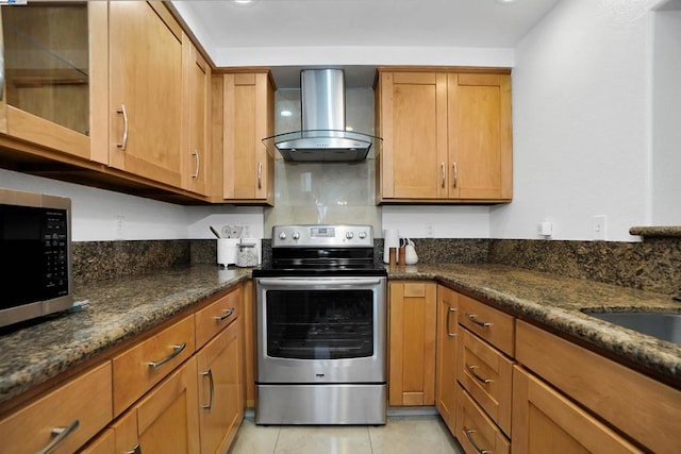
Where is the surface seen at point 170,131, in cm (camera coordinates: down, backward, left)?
(-47, -161, 84)

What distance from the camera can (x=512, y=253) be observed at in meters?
2.20

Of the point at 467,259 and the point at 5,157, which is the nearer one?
the point at 5,157

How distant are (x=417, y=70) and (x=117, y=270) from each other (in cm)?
218

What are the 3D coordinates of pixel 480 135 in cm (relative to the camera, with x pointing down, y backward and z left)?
(-63, -226, -97)

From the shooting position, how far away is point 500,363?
4.00 ft

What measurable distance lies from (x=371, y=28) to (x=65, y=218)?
74.8 inches

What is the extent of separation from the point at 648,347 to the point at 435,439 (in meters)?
1.48

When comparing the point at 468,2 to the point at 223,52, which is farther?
the point at 223,52

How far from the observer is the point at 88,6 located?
1085mm

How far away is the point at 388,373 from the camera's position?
6.32ft

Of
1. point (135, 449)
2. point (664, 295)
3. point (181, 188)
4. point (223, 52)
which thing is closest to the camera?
point (135, 449)

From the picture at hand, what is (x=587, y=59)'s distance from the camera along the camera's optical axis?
1.56 m

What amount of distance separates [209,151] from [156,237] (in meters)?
0.64

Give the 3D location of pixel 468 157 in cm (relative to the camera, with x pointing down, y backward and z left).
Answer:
(-48, -225, -89)

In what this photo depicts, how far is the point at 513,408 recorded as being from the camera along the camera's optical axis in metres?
1.13

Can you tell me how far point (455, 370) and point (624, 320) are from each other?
87cm

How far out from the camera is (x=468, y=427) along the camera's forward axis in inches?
59.2

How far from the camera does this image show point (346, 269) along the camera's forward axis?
1901mm

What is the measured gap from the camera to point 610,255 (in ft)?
4.64

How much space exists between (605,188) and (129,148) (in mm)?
2020

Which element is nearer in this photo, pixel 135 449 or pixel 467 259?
pixel 135 449

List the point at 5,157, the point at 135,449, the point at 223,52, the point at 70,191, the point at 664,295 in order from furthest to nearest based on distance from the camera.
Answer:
the point at 223,52
the point at 70,191
the point at 664,295
the point at 5,157
the point at 135,449
